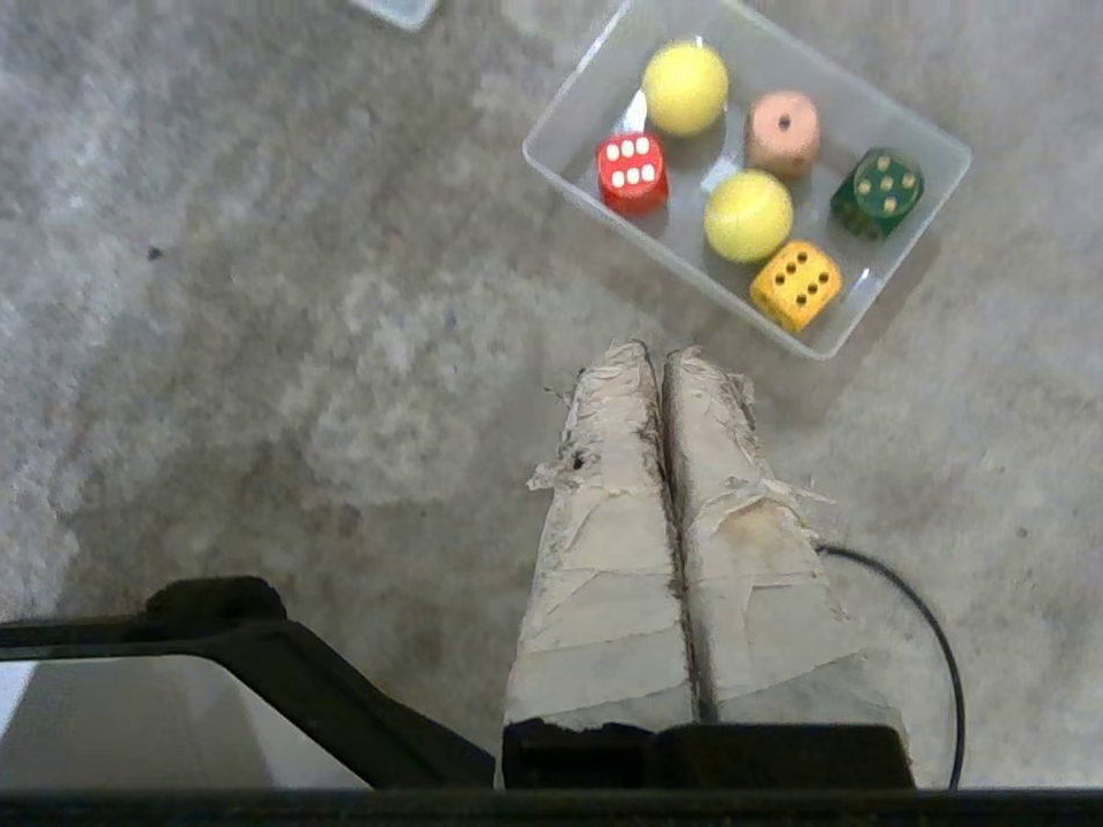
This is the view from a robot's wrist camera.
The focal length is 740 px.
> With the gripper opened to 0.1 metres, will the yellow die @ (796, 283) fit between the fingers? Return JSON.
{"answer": true}
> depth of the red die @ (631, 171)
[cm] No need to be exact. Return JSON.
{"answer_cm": 53}
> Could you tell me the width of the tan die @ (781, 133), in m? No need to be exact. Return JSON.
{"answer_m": 0.05}
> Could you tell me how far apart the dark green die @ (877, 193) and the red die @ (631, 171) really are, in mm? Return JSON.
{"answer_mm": 173}
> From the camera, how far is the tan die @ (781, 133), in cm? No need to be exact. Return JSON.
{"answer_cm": 52}
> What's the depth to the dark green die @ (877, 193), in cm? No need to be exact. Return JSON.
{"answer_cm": 51}
